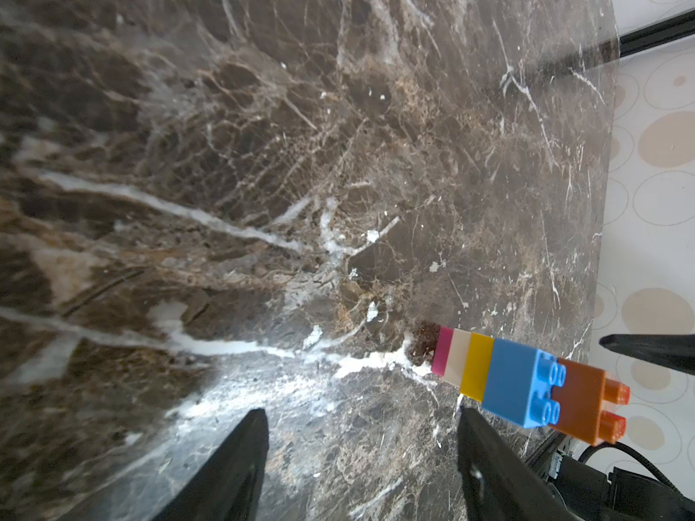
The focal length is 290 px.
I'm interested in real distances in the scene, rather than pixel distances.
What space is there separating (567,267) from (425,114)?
39.1cm

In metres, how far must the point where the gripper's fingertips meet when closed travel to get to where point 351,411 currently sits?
0.069

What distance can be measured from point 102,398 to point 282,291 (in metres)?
0.064

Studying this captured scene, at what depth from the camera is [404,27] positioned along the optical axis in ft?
0.538

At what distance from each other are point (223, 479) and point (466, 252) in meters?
0.208

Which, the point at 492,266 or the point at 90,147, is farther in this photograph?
the point at 492,266

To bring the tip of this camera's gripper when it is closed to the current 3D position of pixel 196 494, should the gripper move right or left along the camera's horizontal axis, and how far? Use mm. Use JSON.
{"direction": "left", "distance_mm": 37}

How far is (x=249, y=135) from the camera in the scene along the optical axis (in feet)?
0.372

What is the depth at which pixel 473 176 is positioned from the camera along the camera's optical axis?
0.225 m

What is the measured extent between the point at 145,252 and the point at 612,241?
2.723 feet

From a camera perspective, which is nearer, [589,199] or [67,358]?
[67,358]

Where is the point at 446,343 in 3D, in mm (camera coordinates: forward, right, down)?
(180, 63, 49)

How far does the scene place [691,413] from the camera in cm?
51.6

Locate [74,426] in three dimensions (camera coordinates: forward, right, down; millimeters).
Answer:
(88, -78, 45)

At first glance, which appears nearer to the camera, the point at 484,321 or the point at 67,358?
the point at 67,358

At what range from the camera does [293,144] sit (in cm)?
12.5

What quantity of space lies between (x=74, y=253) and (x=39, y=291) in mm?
12

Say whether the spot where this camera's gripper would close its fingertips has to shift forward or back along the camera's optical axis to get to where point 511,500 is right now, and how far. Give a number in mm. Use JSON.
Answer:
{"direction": "back", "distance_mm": 34}

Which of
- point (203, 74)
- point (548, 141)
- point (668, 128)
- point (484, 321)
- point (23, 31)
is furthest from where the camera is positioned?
point (668, 128)

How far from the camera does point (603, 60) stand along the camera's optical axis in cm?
49.2

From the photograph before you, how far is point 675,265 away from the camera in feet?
1.787

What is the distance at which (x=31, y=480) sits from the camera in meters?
0.083

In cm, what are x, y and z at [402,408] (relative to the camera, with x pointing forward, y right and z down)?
(18.8, 3.6, 9.0)

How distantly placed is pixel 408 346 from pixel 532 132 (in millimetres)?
264

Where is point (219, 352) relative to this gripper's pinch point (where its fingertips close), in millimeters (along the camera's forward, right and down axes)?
(17, -53, -18)

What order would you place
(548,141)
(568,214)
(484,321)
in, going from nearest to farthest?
1. (484,321)
2. (548,141)
3. (568,214)

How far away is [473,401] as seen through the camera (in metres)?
0.253
